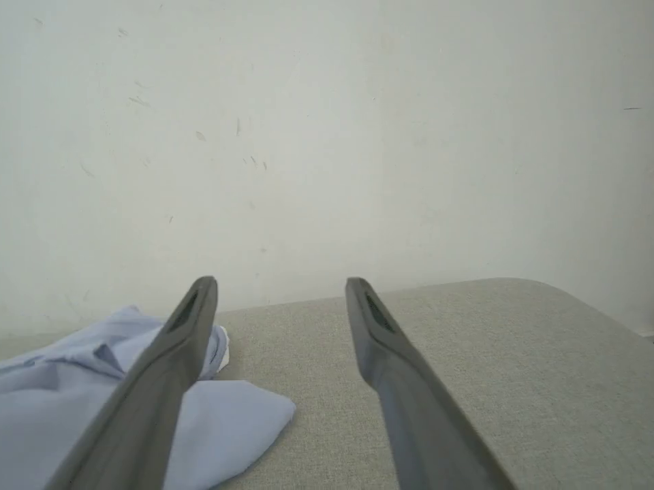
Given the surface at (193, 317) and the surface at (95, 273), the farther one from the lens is the surface at (95, 273).
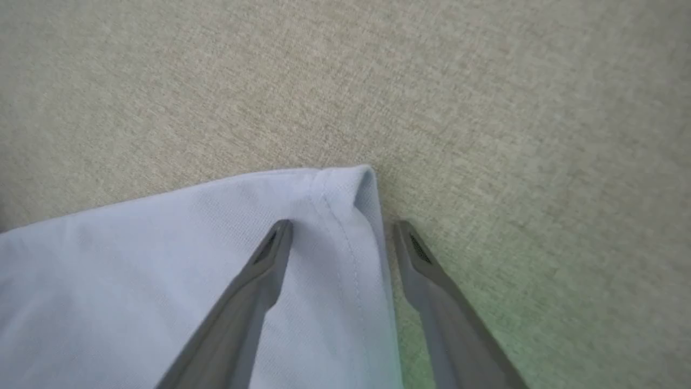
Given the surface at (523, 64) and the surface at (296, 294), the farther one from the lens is the surface at (296, 294).
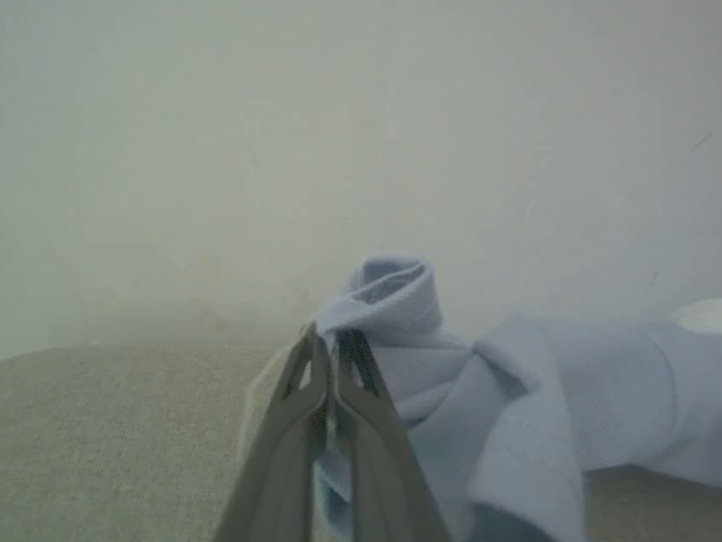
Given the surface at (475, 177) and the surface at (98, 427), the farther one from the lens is the surface at (475, 177).
